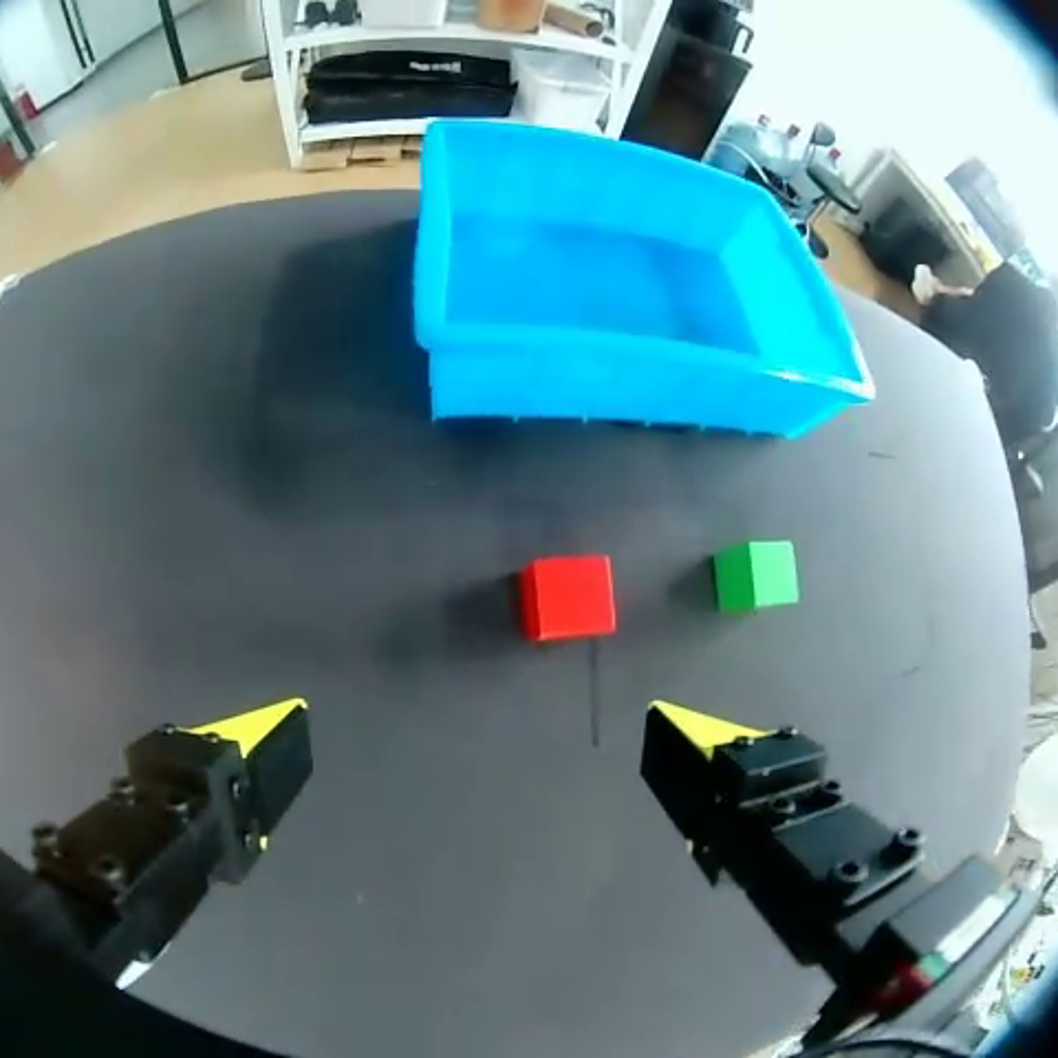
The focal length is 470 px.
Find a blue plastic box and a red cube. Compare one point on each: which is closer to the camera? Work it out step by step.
Blue plastic box: at (631, 402), depth ≈ 19.6 cm
Red cube: at (567, 600), depth ≈ 16.9 cm
Comparison: 16.9 < 19.6
Closer to the camera: red cube
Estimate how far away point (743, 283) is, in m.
0.245
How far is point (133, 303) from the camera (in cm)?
21.4
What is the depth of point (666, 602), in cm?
20.1
